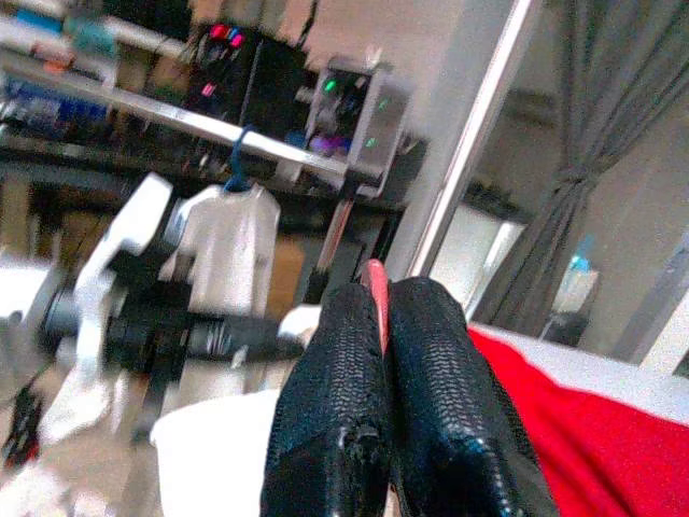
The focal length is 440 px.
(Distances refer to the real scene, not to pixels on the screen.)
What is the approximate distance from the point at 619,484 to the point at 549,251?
1.093 m

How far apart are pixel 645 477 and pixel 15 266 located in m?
0.625

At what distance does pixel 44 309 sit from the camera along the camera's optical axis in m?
0.238

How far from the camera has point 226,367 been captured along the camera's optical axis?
0.269 metres

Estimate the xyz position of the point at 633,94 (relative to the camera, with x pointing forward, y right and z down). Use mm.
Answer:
(1307, 876, -485)

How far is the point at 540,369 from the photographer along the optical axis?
65.1 cm

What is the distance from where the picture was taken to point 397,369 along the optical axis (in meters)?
0.070

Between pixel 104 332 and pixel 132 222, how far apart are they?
0.065 meters

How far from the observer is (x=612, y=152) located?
53.01 inches

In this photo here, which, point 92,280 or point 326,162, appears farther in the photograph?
point 326,162

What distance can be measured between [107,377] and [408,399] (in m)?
0.243

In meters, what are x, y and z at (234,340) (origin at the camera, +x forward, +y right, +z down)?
(0.266, -0.068, 0.053)

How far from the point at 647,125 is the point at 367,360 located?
1.562 m

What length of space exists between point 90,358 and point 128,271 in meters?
0.054

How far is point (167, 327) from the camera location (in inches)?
9.98

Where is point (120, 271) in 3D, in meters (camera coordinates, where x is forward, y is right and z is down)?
(0.228, -0.119, 0.009)

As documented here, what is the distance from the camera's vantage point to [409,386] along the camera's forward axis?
0.211 feet

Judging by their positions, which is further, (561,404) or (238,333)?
(561,404)

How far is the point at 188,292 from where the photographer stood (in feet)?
0.907

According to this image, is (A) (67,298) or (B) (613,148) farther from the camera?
(B) (613,148)

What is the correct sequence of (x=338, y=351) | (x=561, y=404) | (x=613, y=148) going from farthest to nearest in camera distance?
(x=613, y=148)
(x=561, y=404)
(x=338, y=351)

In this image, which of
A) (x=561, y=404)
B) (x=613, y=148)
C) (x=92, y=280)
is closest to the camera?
(x=92, y=280)

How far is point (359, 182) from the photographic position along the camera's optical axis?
28.06 inches
